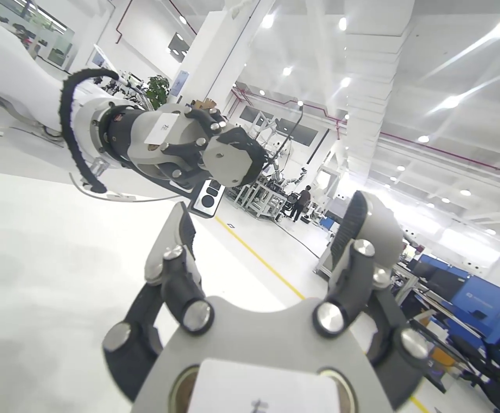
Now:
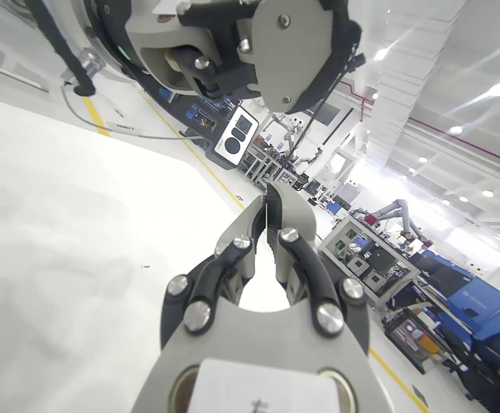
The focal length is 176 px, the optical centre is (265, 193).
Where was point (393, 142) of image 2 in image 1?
[371, 155]
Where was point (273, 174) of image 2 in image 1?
[262, 198]
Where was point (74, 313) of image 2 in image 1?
[75, 363]
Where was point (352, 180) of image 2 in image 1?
[340, 194]
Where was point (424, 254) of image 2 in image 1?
[419, 259]
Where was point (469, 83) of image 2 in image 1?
[425, 99]
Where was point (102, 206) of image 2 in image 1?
[95, 259]
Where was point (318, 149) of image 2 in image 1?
[303, 169]
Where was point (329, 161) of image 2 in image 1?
[315, 178]
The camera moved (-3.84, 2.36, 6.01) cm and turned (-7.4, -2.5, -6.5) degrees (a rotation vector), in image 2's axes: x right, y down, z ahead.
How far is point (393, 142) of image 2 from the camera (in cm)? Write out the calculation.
In image 1: (371, 155)
Lens distortion: small
Corrected for the turn = (371, 155) rotated by (7.4, 2.5, 6.5) degrees = (391, 143)
Parallax in x = 391 − 393 = -2 px, too small to triangulate
Depth by eye ≈ 626.8 cm
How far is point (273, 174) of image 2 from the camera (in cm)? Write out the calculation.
In image 1: (262, 198)
Lens distortion: small
Corrected for the turn = (262, 198) rotated by (7.4, 2.5, 6.5) degrees = (270, 175)
Parallax in x = 270 − 273 = -3 px, too small to triangulate
Depth by eye ≈ 453.3 cm
